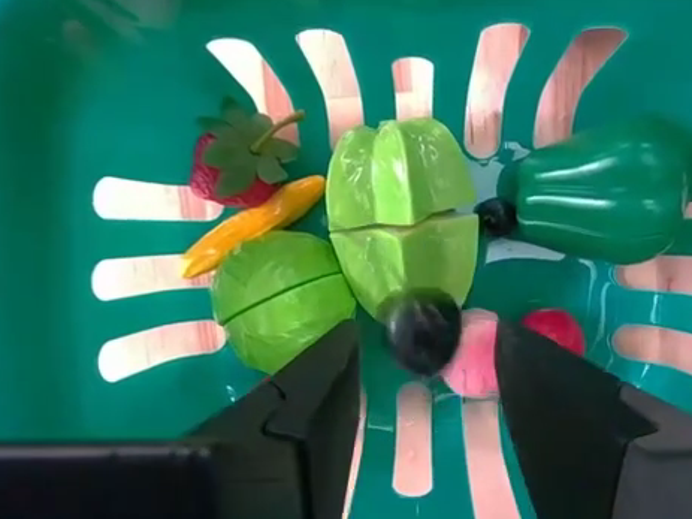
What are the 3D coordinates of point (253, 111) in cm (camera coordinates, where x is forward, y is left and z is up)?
(17.6, 3.3, 5.3)

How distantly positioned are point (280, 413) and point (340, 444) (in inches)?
0.78

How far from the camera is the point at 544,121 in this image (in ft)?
0.563

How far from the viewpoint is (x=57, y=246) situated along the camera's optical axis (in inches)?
5.80

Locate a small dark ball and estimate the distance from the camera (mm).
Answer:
(422,329), 121 mm

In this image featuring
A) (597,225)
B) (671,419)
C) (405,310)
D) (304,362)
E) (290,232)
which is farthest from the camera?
(290,232)

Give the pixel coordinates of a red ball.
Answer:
(555, 331)

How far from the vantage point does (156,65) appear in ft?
0.471

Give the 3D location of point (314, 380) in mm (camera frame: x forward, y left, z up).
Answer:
(75, 5, -18)

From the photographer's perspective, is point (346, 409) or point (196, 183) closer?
point (346, 409)

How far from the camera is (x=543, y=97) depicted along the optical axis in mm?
165

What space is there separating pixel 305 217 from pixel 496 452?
0.400 feet

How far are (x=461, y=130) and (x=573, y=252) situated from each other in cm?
6.1

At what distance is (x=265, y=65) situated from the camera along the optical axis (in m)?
0.154

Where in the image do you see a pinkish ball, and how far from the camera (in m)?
[476, 358], 0.140 m

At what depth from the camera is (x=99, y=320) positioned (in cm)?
16.2

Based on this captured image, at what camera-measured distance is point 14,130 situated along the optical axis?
131 mm

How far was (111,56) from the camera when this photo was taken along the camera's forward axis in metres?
0.136

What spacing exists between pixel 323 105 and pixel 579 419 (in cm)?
13.9

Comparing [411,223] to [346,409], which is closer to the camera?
[346,409]

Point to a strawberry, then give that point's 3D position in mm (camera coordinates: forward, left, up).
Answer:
(235, 157), at (175, 38, 36)

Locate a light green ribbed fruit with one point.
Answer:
(405, 211)
